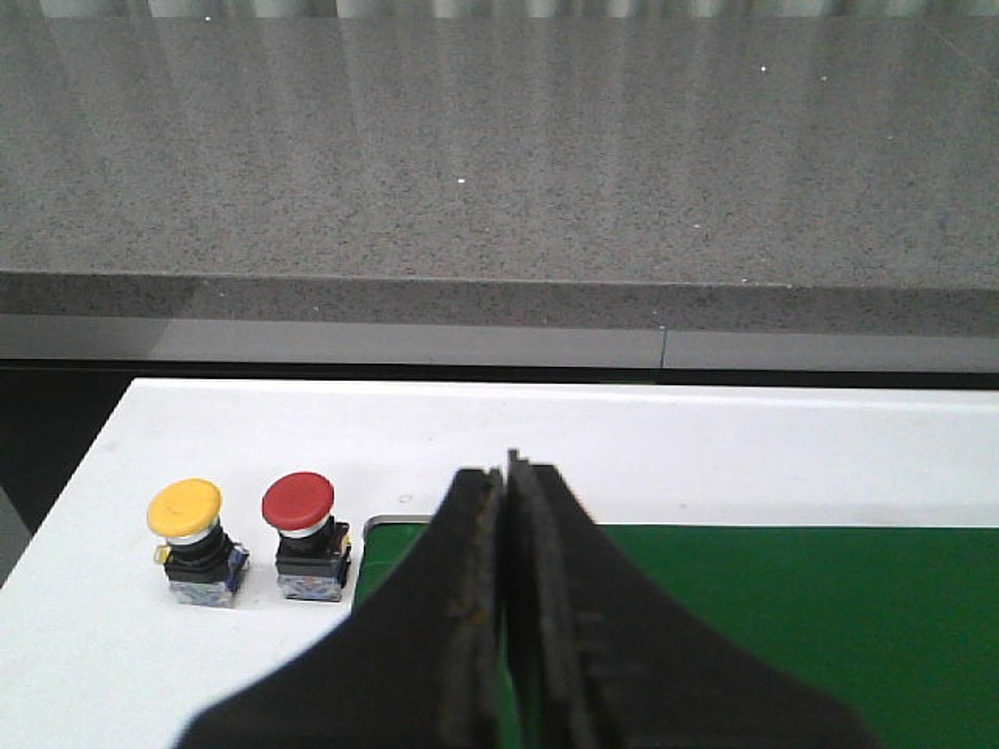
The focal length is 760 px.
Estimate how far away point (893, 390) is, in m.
0.581
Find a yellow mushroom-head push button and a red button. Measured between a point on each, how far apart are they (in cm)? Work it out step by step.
Yellow mushroom-head push button: at (203, 562), depth: about 42.8 cm
Red button: at (300, 498), depth: about 41.7 cm
Difference across the image: about 6.7 cm
Depth difference = 42.8 - 41.7 = 1.1 cm
Straight-line distance = sqrt(difference across the image^2 + depth difference^2) = sqrt(6.7^2 + 1.1^2) = 6.8 cm
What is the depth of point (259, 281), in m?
0.547
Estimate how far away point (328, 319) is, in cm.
56.9
